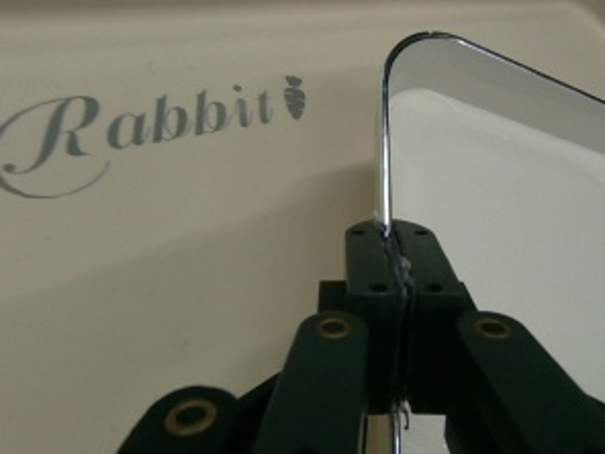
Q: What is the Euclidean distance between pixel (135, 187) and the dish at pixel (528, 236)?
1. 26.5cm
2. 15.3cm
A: 2. 15.3cm
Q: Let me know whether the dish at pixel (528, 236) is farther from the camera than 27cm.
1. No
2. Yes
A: 1. No
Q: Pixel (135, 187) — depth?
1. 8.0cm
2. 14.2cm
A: 2. 14.2cm
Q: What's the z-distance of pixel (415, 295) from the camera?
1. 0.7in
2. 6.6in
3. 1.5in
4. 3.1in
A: 4. 3.1in
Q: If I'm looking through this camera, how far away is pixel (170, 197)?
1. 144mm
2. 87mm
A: 1. 144mm
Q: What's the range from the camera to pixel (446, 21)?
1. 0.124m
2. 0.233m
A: 2. 0.233m
